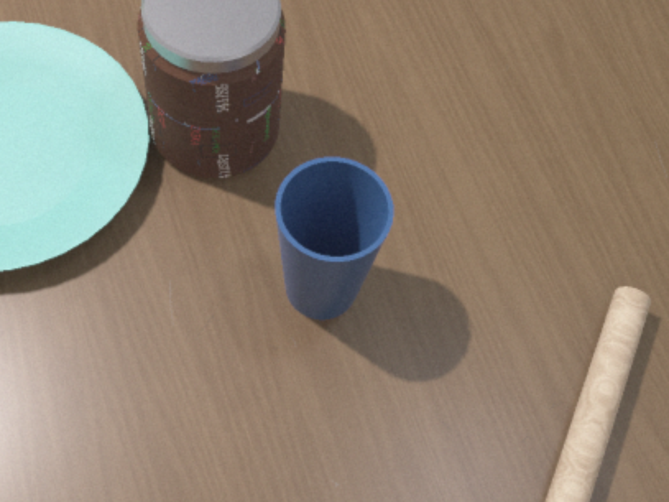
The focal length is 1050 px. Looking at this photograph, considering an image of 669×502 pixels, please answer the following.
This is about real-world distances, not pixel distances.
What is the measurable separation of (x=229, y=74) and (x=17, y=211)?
18.2 cm

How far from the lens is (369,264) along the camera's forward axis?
24.01 inches

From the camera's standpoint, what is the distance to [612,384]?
2.135 ft

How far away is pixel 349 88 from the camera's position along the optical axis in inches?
30.08

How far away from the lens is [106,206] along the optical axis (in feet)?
2.245

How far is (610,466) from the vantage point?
0.654 m

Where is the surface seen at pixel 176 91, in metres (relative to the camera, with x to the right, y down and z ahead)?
(-0.095, -0.096, 0.630)

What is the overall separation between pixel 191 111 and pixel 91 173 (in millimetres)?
105

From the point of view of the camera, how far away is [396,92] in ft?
2.512

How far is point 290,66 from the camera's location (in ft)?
2.520

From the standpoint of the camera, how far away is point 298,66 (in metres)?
0.769

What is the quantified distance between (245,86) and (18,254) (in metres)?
0.179

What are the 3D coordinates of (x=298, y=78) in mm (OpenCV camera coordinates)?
(-27, -127, 764)

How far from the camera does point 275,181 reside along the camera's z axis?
0.724m

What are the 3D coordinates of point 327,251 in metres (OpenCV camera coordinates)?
(-0.004, 0.000, 0.693)
